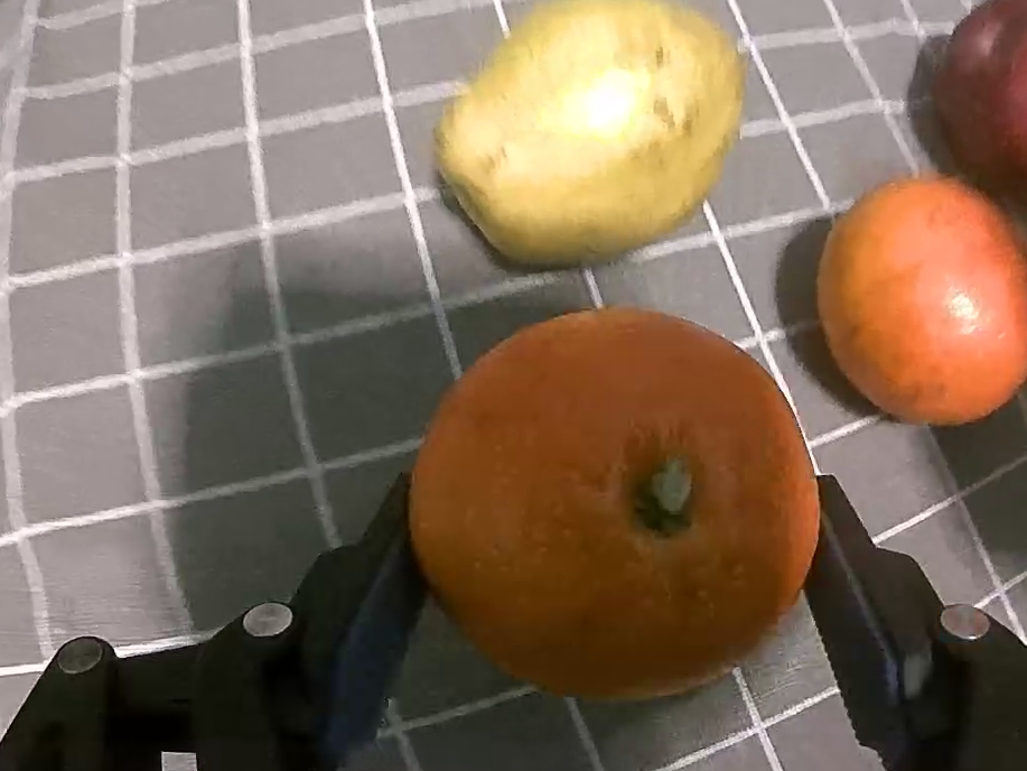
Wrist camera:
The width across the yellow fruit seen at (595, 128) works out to 6 cm.
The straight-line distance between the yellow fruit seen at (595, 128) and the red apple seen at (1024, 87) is 14 cm.
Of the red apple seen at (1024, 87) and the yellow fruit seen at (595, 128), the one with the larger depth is the red apple.
